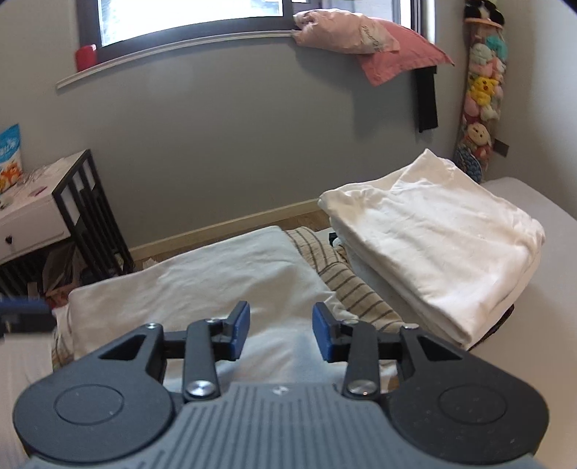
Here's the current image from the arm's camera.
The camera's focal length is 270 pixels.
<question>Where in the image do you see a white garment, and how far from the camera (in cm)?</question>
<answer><199, 271>, 23 centimetres</answer>
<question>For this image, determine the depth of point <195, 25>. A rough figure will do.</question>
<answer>79 centimetres</answer>
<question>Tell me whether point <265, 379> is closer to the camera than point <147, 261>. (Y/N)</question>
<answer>Y</answer>
